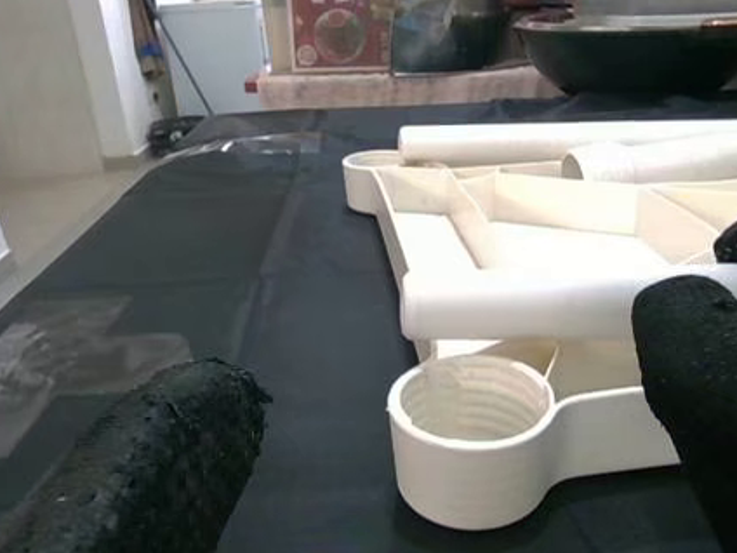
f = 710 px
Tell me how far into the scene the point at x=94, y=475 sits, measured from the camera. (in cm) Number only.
6.9
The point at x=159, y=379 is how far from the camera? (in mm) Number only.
88
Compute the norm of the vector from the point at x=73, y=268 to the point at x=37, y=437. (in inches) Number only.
7.8
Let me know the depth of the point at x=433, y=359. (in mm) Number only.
258
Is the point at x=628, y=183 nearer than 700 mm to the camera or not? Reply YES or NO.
YES.
